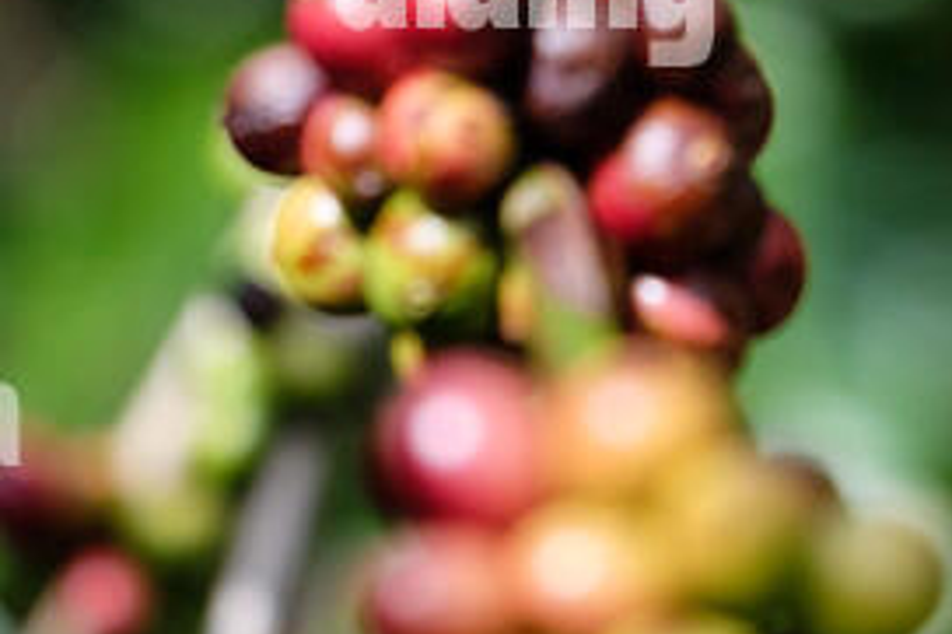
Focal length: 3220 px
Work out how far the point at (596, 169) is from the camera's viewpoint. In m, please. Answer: Around 0.272 meters.
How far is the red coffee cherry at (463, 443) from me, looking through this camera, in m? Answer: Around 0.239 meters.
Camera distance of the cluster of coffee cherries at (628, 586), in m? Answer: Around 0.237 meters.
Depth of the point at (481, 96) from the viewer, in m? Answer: Around 0.268 meters.
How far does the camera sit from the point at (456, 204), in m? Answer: Around 0.266 meters.
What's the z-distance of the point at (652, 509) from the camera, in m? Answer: Around 0.242 meters.
